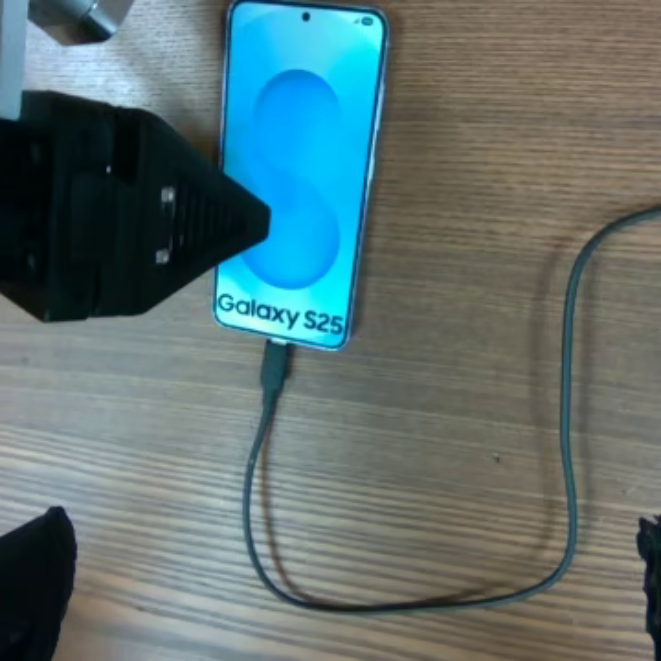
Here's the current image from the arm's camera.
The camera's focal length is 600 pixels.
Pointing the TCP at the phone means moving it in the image up.
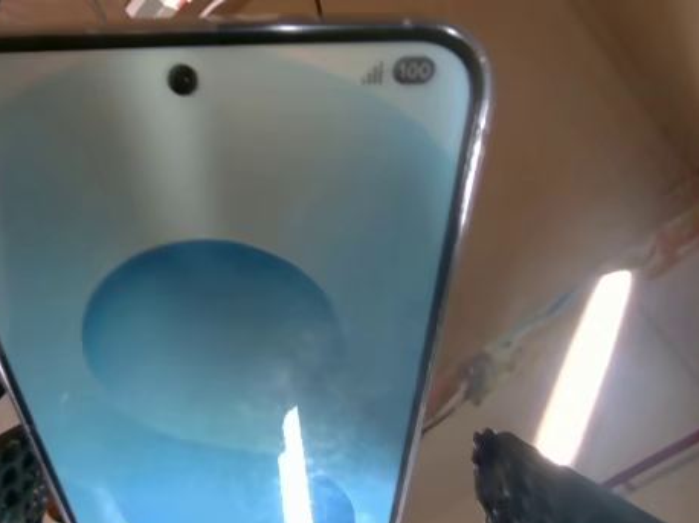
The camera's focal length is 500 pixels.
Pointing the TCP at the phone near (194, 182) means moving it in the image up.
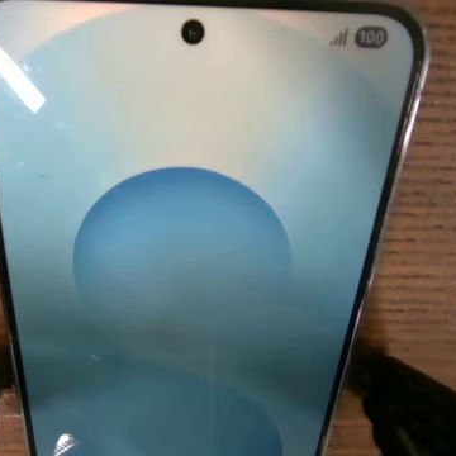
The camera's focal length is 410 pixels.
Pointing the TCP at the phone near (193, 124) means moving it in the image up.
